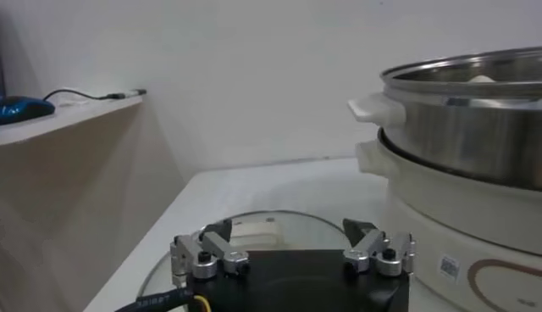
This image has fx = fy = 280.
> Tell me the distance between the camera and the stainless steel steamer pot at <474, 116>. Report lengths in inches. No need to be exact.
8
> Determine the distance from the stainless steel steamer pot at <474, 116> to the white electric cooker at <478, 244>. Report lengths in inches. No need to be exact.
4
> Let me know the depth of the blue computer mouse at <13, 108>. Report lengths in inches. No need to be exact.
17
